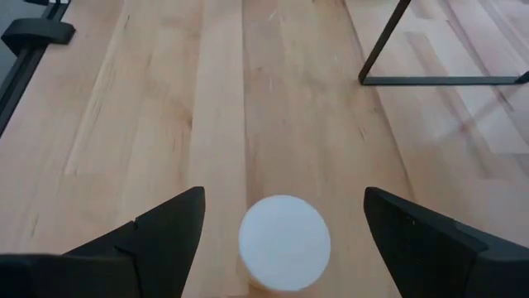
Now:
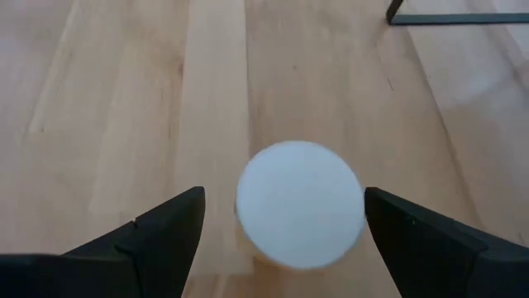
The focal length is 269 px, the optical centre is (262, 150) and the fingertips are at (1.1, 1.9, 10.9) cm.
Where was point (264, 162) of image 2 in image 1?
[260, 212]
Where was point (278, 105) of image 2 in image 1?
[270, 155]
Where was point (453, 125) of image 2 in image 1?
[413, 170]
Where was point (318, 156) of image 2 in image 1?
[298, 206]
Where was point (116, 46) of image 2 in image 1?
[137, 102]
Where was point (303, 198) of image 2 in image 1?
[287, 237]
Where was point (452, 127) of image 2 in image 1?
[412, 172]
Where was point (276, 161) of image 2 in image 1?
[268, 211]
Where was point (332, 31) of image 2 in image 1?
[314, 90]
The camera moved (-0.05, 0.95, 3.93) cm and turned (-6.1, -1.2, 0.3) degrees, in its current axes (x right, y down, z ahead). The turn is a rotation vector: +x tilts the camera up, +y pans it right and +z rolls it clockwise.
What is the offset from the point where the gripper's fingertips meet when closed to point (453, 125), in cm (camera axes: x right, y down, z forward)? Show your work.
In image 1: (413, 170)
Lens distortion: small
Without the rotation = (413, 170) rotated by (6.1, 1.2, -0.3) degrees = (420, 141)
Parallax in x = 420 - 453 = -33 px
Pixels from centre = 420 - 262 = 158 px
Depth = (focal length · move right - pixels from centre · move ahead) / parallax = (269 · (-0.05) - 158 · 3.93) / (-33) = (-13.45 - 620.94) / (-33) = -634.39 / (-33) = 19.2 cm
Right of the camera ≈ 13.8 cm
Down from the camera ≈ -1.8 cm
From the fingertips = (right, down, depth) - fingertips = (13.8, -1.8, 19.2) - (1.1, 1.9, 10.9) = (12.7, -3.7, 8.3) cm
Between the fingers? no
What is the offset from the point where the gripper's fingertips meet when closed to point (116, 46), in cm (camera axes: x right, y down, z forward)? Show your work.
In image 1: (137, 102)
Lens distortion: small
Without the rotation = (137, 102) rotated by (6.1, 1.2, -0.3) degrees = (140, 73)
Parallax in y = 73 - 46 = 27 px
Pixels from centre = 73 - 150 = -77 px
Depth = (focal length · move down - pixels from centre · move ahead) / parallax = (269 · 0.95 - (-77) · 3.93) / 27 = (255.55 - (-302.61)) / 27 = 558.16 / 27 = 20.7 cm
Right of the camera = (x - centre x) · depth / focal length = (116 - 262) · 20.7 / 269 = -11.2 cm
Down from the camera = (y - centre y) · depth / focal length = (46 - 150) · 20.7 / 269 = -8.0 cm
From the fingertips = (right, down, depth) - fingertips = (-11.2, -8.0, 20.7) - (1.1, 1.9, 10.9) = (-12.3, -9.9, 9.8) cm
Between the fingers? no
